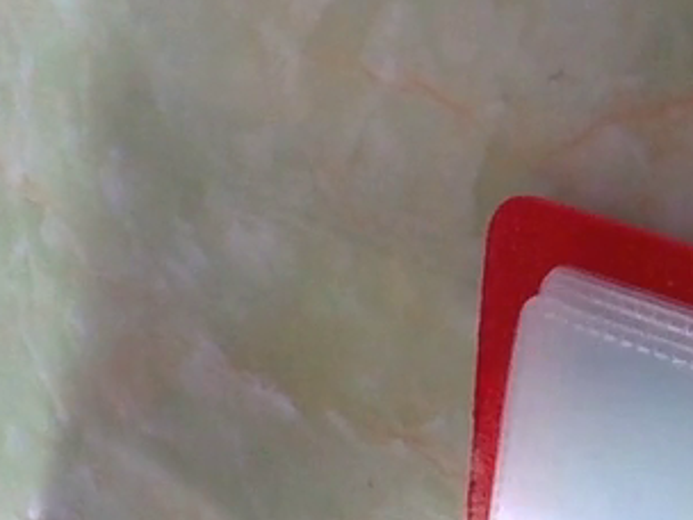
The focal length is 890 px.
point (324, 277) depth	152 mm
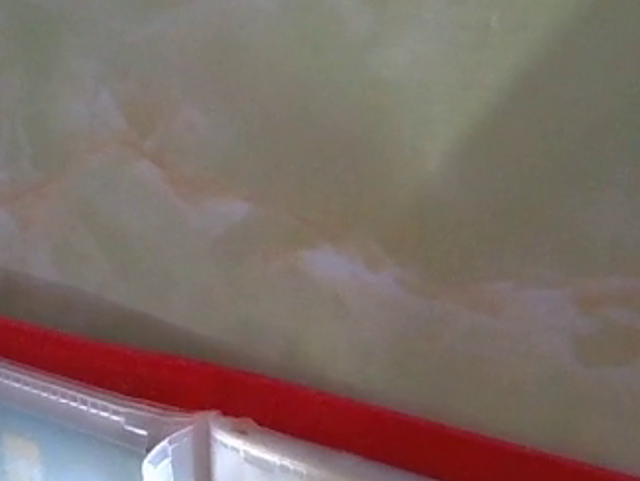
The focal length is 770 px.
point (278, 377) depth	101 mm
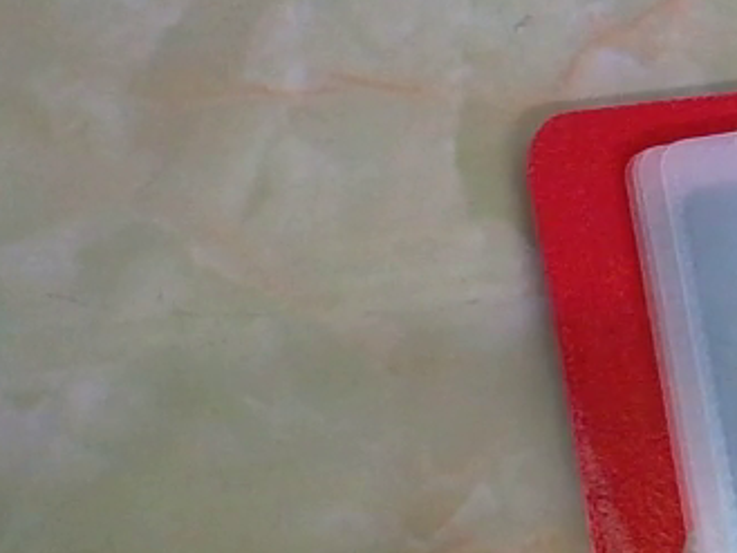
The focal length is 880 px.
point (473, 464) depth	103 mm
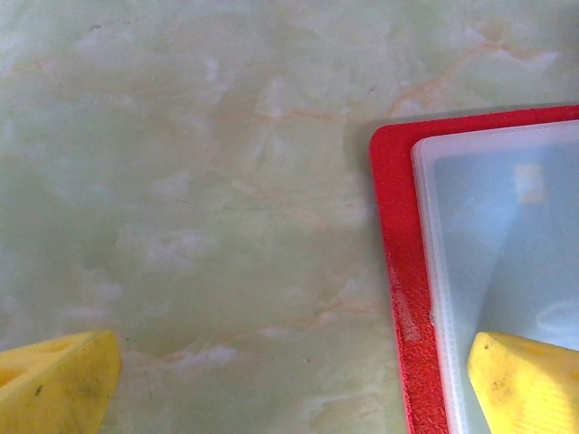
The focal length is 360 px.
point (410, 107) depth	107 mm
